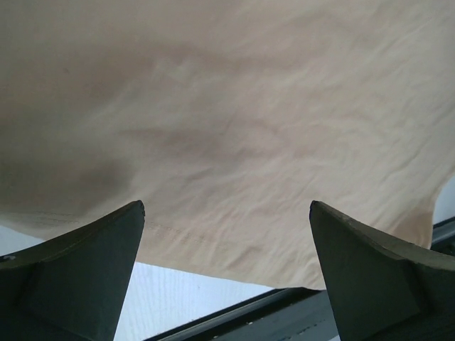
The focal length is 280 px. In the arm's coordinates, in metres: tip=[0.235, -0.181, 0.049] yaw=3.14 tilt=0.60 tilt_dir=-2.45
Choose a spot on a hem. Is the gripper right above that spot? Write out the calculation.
Hem: at (214, 238)
Going straight down, the gripper lands at: (197, 177)
Error right in the picture ≈ 0.011 m
Error up in the picture ≈ -0.056 m
Picture right, in the arm's axes = (cos(yaw), sin(yaw)) = (cos(3.14), sin(3.14)) = (-1.000, 0.002)
Picture up, in the arm's axes = (-sin(yaw), cos(yaw)) = (-0.002, -1.000)
Move = error right × picture right + error up × picture up = 0.011 × (-1.000, 0.002) + (-0.056) × (-0.002, -1.000) = (-0.011, 0.056) m
Target = tip + move = (0.235, -0.181) + (-0.011, 0.056) = (0.224, -0.125) m
Distance to move = √((-0.011)² + 0.056²) = 0.057 m
Lined up (within 0.02 m)? 0.057 ≥ 0.02, so no
